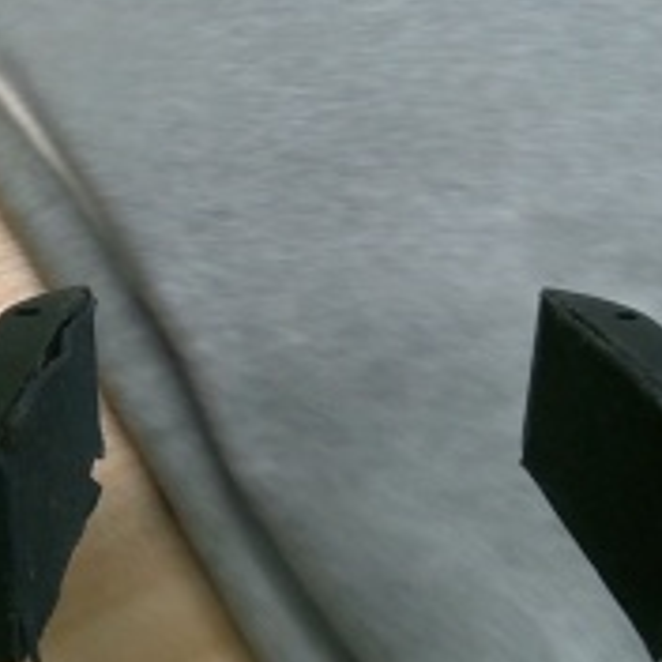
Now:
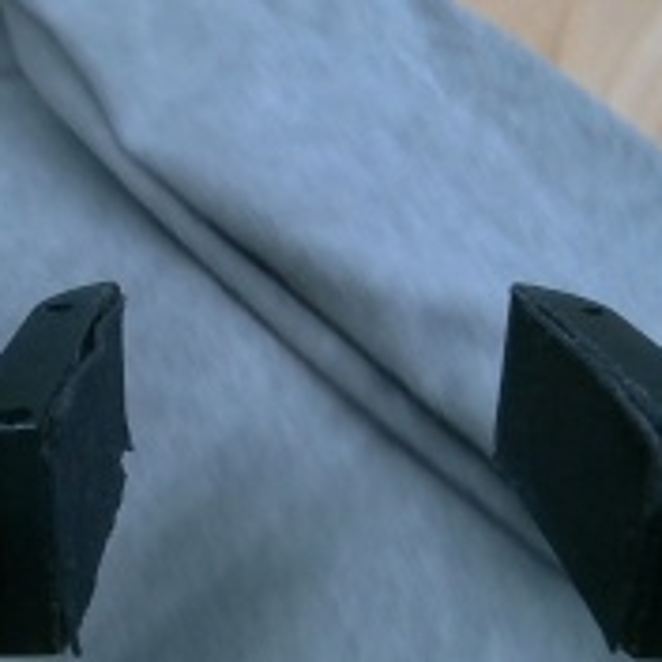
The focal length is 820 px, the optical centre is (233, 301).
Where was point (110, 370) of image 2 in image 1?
on the gripper
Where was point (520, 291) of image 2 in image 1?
on the gripper
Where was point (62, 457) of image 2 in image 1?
on the gripper
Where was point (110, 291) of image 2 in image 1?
on the gripper
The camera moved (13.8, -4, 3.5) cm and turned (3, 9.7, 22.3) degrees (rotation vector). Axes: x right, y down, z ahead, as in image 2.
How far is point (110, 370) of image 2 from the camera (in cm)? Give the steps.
Match in image 1: it moves with the camera, so can't triangulate
Depth by eye ≈ 9.7 cm
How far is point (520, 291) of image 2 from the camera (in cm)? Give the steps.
Match in image 1: it moves with the camera, so can't triangulate
Depth by eye ≈ 9.8 cm
